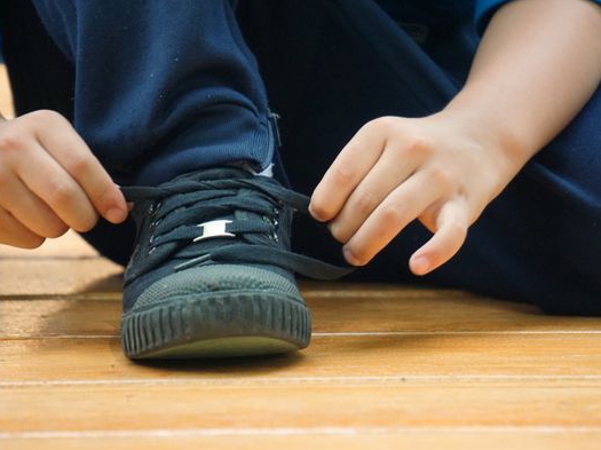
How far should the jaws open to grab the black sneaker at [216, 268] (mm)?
95 millimeters
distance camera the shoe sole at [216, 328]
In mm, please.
699 millimeters
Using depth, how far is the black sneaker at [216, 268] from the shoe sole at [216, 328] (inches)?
1.3 inches
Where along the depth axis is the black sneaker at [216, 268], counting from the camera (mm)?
721 millimeters
